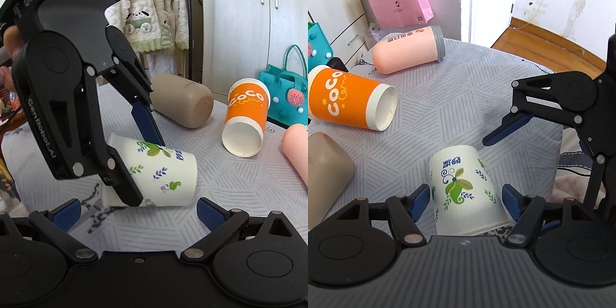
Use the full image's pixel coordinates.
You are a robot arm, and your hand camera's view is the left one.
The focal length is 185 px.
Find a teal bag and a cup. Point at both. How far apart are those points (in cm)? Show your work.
Teal bag: at (290, 97), depth ≈ 49.9 cm
Cup: at (161, 176), depth ≈ 14.5 cm
Gap across the image ≈ 62.3 cm
Depth gap = 49.9 − 14.5 = 35.4 cm
Distance = √(gap across the image² + depth gap²) = √(62.3² + 35.4²) = 71.7 cm
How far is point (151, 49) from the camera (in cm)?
68.8
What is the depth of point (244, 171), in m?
0.21
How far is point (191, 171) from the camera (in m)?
0.15
